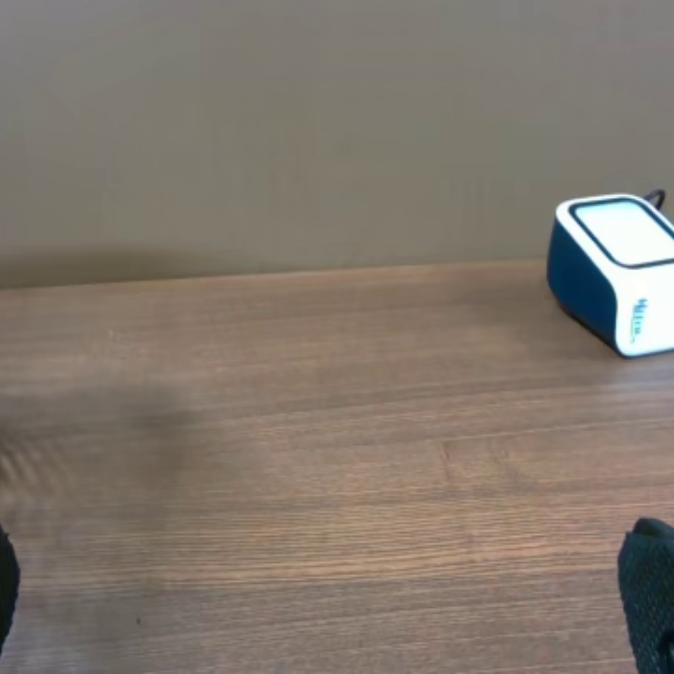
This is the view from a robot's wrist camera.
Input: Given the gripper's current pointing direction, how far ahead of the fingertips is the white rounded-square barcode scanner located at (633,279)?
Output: Around 0.341m.
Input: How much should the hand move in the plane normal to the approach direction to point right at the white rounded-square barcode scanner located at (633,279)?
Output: 0.224m right; 0.082m down.
